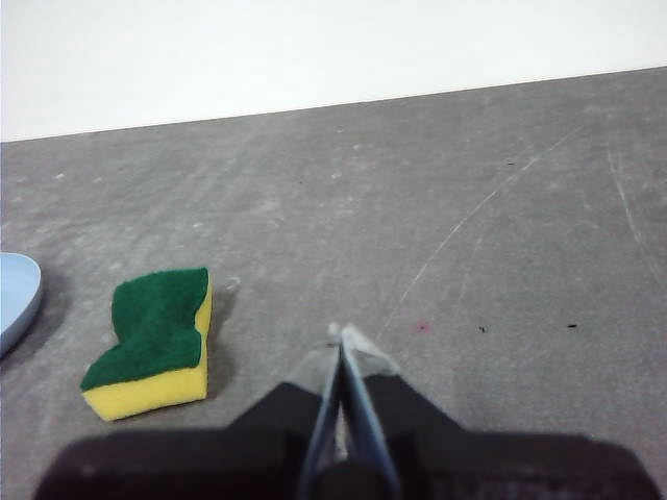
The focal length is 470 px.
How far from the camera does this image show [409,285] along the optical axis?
13.52 inches

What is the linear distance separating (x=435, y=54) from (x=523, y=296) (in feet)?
1.643

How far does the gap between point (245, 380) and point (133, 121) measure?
2.227 ft

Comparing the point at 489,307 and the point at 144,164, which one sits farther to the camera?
the point at 144,164

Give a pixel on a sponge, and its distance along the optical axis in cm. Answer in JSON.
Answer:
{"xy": [152, 342], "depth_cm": 28.3}

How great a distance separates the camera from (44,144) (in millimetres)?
813

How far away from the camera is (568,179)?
1.439 feet

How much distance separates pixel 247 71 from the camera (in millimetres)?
749

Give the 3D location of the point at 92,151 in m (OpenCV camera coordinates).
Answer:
(-0.388, -0.151, 0.735)

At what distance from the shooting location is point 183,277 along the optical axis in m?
0.334

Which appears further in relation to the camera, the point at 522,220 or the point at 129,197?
the point at 129,197

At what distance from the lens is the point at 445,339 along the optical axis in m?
0.294

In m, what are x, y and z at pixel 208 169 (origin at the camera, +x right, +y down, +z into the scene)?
(-0.170, -0.101, 0.600)

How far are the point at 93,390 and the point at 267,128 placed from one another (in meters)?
0.515

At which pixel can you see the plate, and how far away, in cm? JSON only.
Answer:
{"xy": [18, 297], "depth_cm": 38.7}

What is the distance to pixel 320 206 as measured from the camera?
46.8 cm

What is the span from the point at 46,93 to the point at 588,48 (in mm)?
870

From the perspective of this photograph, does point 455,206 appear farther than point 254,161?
No

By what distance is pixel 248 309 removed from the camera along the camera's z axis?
34.8cm
